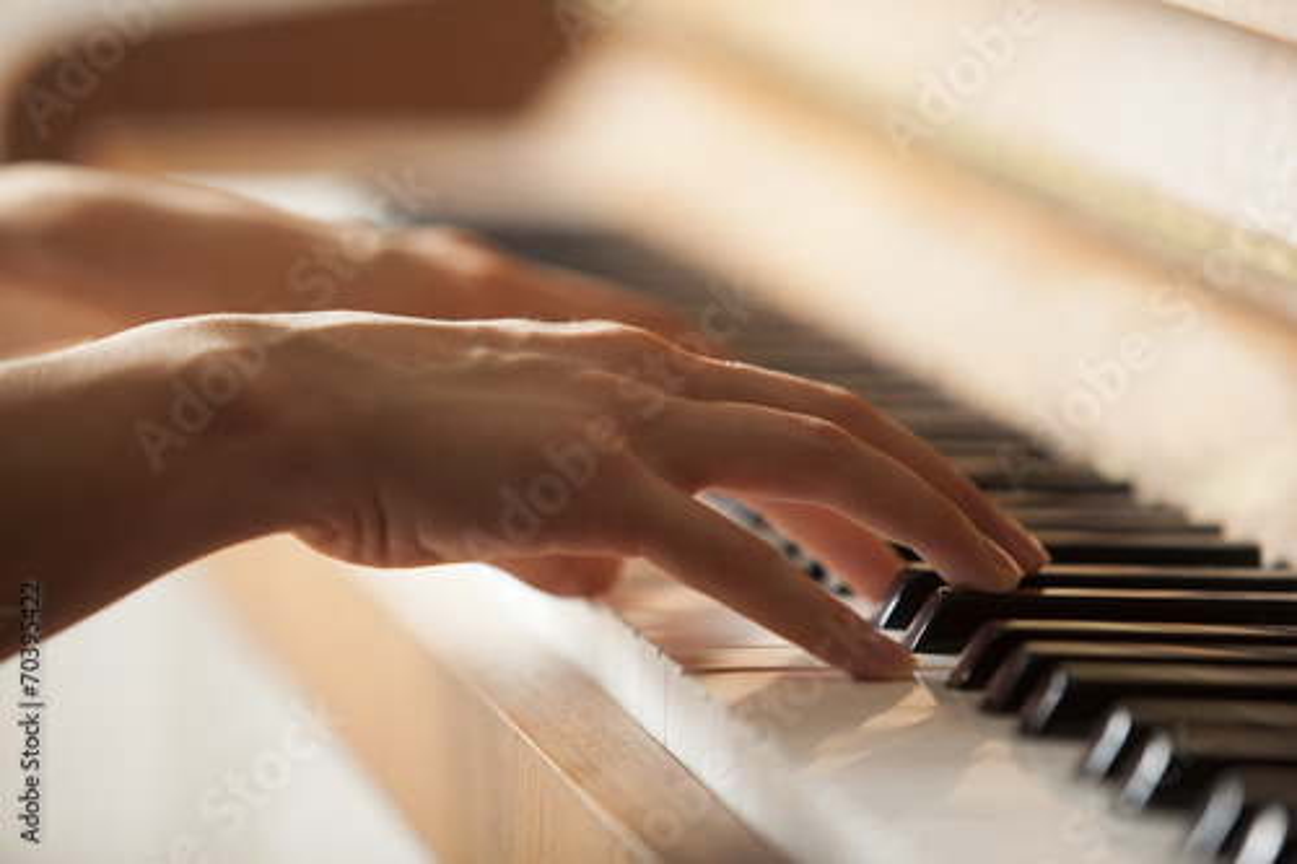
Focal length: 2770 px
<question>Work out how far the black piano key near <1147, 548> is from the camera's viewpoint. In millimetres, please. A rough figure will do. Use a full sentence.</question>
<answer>The depth of the black piano key near <1147, 548> is 682 millimeters.</answer>
